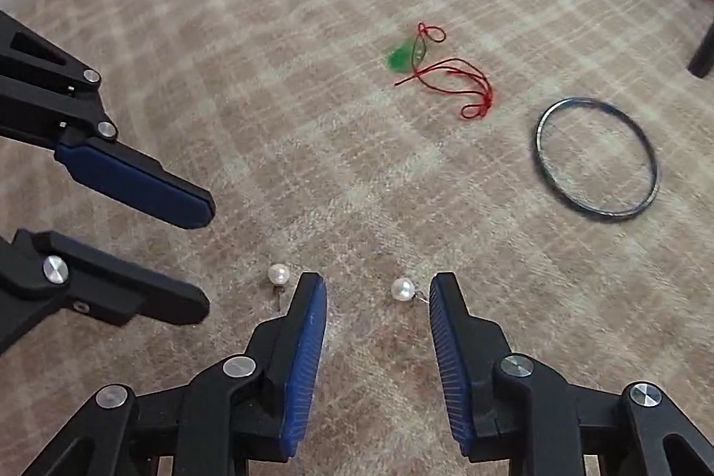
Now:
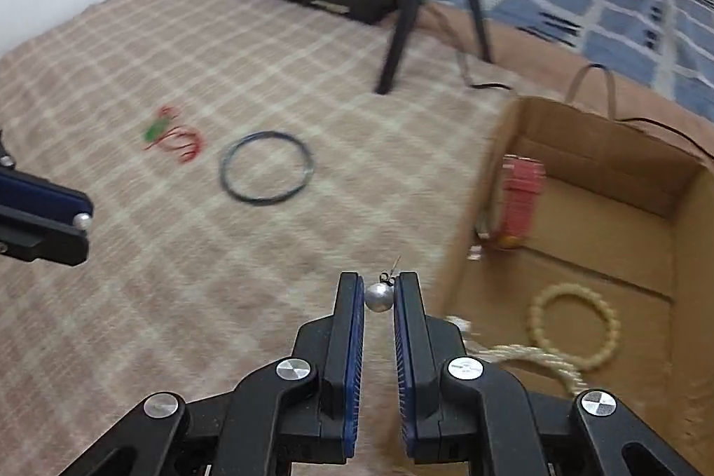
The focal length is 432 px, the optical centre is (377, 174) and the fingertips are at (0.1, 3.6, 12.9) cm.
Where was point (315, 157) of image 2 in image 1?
[659, 155]
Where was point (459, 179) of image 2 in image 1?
out of view
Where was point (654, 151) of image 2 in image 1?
out of view
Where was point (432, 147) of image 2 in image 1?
out of view
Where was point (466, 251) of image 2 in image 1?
out of view
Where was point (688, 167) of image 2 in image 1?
out of view
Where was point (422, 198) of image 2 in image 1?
out of view
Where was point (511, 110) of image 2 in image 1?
out of view
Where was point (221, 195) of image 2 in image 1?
[540, 193]
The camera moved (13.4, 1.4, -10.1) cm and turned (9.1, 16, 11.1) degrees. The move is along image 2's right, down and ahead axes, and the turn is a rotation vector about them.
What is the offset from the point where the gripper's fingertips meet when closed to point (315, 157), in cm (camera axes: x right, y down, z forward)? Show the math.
Same point in image 1: (659, 155)
Lens distortion: too large to triangulate
Depth ≈ 32.5 cm
Right of the camera = (x - centre x) * depth / focal length = (315 - 377) * 32.5 / 432 = -4.7 cm
Down from the camera = (y - centre y) * depth / focal length = (157 - 174) * 32.5 / 432 = -1.3 cm
Offset = (right, down, depth) - fingertips = (-4.7, -1.3, 32.5) - (0.1, 3.6, 12.9) = (-4.8, -4.9, 19.6) cm
Between the fingers? no
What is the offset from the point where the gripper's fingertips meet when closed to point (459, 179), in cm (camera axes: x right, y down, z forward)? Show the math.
Same point in image 1: out of view, so can't triangulate
Depth ≈ 31.5 cm
Right of the camera = (x - centre x) * depth / focal length = (459 - 377) * 31.5 / 432 = 6.0 cm
Down from the camera = (y - centre y) * depth / focal length = (179 - 174) * 31.5 / 432 = 0.4 cm
Offset = (right, down, depth) - fingertips = (6.0, 0.4, 31.5) - (0.1, 3.6, 12.9) = (5.9, -3.2, 18.6) cm
Between the fingers? no
